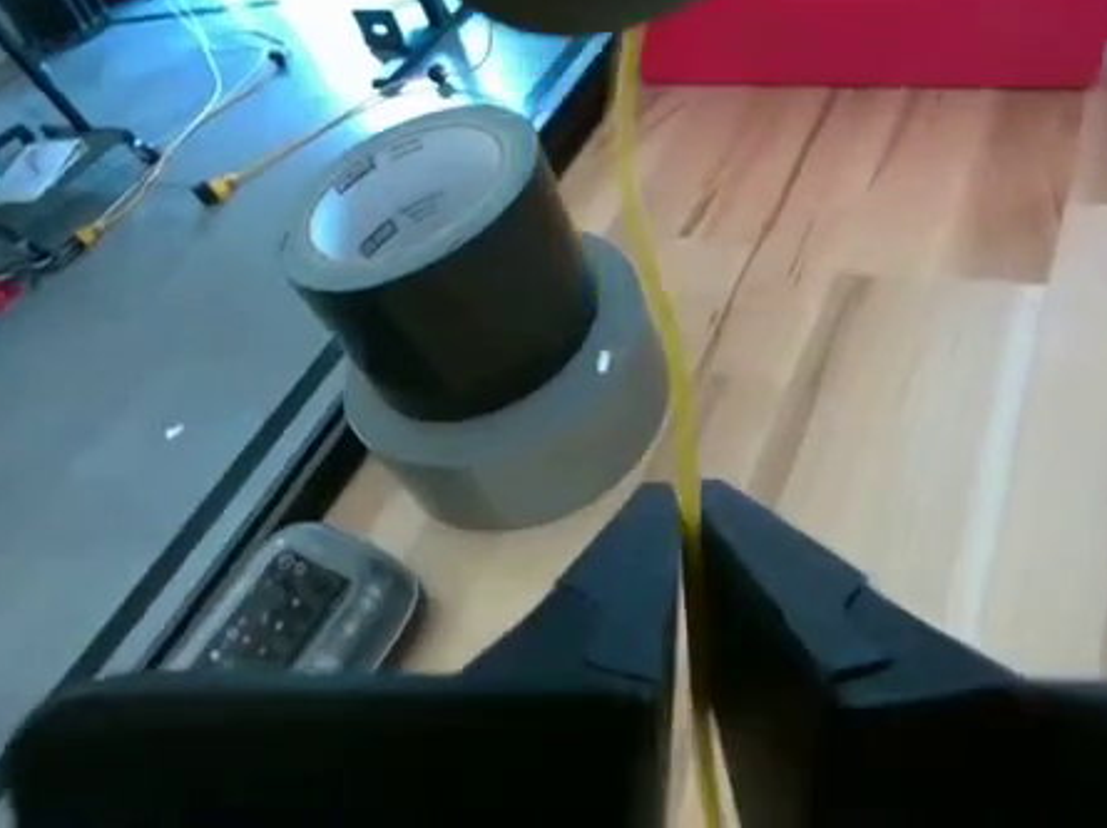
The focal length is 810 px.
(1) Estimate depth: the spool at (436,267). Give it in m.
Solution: About 0.264 m from the camera.
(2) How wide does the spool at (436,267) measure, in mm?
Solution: Just about 95 mm.
